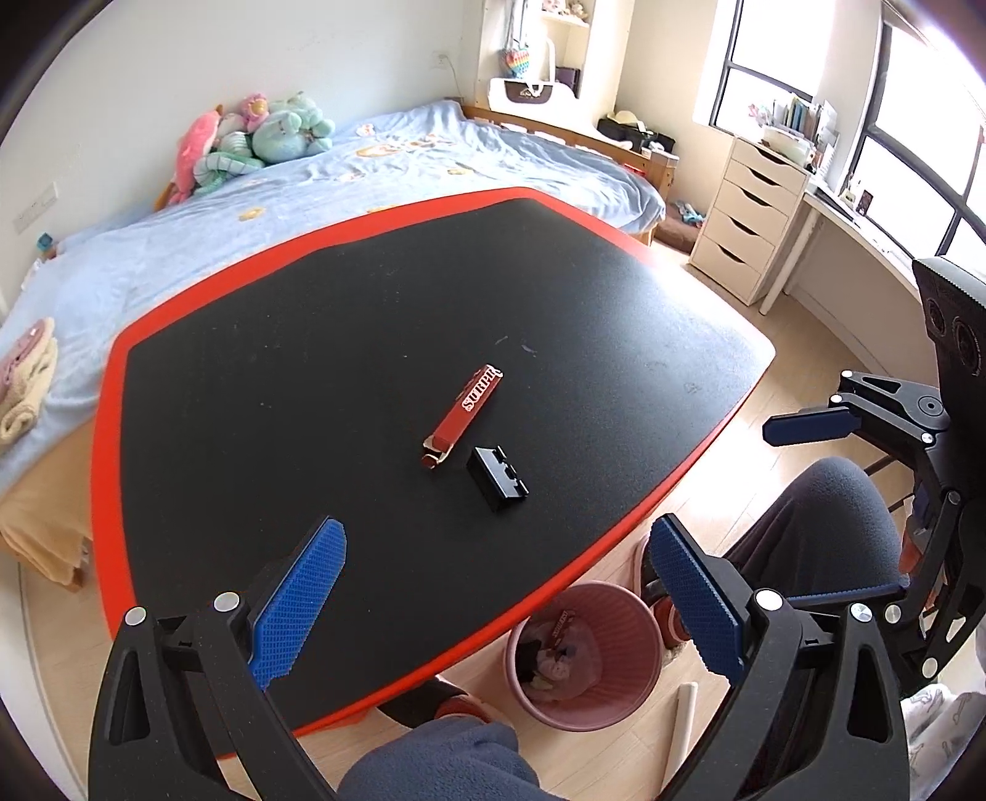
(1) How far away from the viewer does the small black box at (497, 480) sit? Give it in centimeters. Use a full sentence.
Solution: Relative to the camera, the small black box at (497, 480) sits at a depth of 23.0 centimeters.
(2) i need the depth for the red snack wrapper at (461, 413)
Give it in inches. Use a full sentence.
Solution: The distance from the camera to the red snack wrapper at (461, 413) is 10.3 inches.
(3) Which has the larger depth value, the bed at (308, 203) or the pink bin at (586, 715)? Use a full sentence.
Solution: Of the bed at (308, 203) and the pink bin at (586, 715), the one farther from the camera is the bed.
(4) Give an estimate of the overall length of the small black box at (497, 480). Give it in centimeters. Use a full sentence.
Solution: The real-world length of the small black box at (497, 480) comes to approximately 4.3 centimeters.
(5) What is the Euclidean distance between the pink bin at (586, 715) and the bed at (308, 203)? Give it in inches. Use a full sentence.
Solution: The Euclidean distance from the pink bin at (586, 715) to the bed at (308, 203) measures 41.7 inches.
